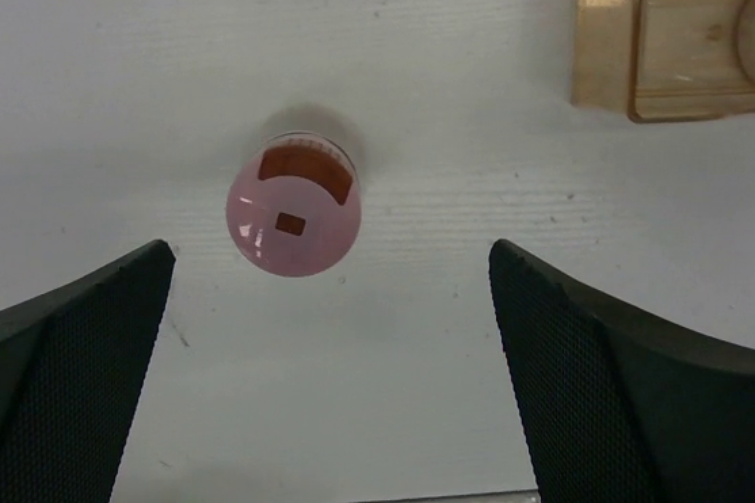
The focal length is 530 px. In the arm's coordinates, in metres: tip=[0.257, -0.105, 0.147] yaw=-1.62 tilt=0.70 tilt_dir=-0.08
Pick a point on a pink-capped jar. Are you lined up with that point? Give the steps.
Pink-capped jar: at (294, 209)
Spot straight below the gripper: (325, 246)
Offset right in the picture ≈ -0.010 m
Offset up in the picture ≈ 0.014 m
Picture right, in the arm's axes = (cos(yaw), sin(yaw)) = (cos(-1.62), sin(-1.62)) = (-0.049, -0.999)
Picture up, in the arm's axes = (-sin(yaw), cos(yaw)) = (0.999, -0.049)
Move = offset right × picture right + offset up × picture up = -0.010 × (-0.049, -0.999) + 0.014 × (0.999, -0.049) = (0.014, 0.009) m
Target = tip + move = (0.257, -0.105) + (0.014, 0.009) = (0.271, -0.096) m
Distance to move = √(0.014² + 0.009²) = 0.017 m
Lined up (within 0.02 m)? 0.017 < 0.02, so yes
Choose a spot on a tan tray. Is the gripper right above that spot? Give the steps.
Tan tray: at (662, 2)
Spot straight below the gripper: (325, 246)
Offset right in the picture ≈ 0.175 m
Offset up in the picture ≈ 0.105 m
Picture right, in the arm's axes = (cos(yaw), sin(yaw)) = (cos(-1.62), sin(-1.62)) = (-0.049, -0.999)
Picture up, in the arm's axes = (-sin(yaw), cos(yaw)) = (0.999, -0.049)
Move = offset right × picture right + offset up × picture up = 0.175 × (-0.049, -0.999) + 0.105 × (0.999, -0.049) = (0.096, -0.180) m
Target = tip + move = (0.257, -0.105) + (0.096, -0.180) = (0.353, -0.285) m
Distance to move = √(0.096² + (-0.180)²) = 0.204 m
Lined up (within 0.02 m)? 0.204 ≥ 0.02, so no
